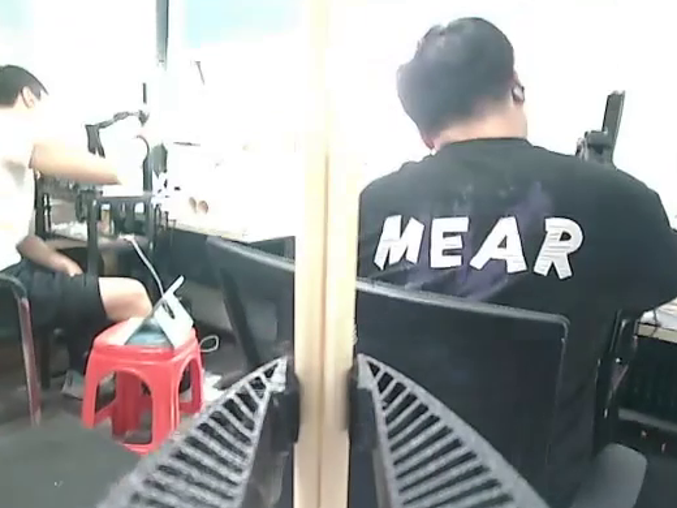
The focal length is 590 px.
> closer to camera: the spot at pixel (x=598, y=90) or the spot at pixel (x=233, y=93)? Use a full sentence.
Comparing how far the spot at pixel (x=598, y=90) and the spot at pixel (x=233, y=93) are from the camera, the nearer is the spot at pixel (x=598, y=90).
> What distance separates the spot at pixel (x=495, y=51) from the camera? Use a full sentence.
The spot at pixel (x=495, y=51) has a depth from the camera of 77 centimeters.
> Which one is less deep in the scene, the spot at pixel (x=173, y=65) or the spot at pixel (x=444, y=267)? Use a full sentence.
Of the two, the spot at pixel (x=173, y=65) and the spot at pixel (x=444, y=267), the one nearest the camera is the spot at pixel (x=444, y=267).
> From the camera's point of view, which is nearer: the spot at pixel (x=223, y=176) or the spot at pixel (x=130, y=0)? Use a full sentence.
In the comparison between the spot at pixel (x=223, y=176) and the spot at pixel (x=130, y=0), the closer to the camera is the spot at pixel (x=223, y=176).
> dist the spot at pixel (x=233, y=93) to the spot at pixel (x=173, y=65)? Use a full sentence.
The spot at pixel (x=173, y=65) lies at a distance from the spot at pixel (x=233, y=93) of about 36 centimeters.
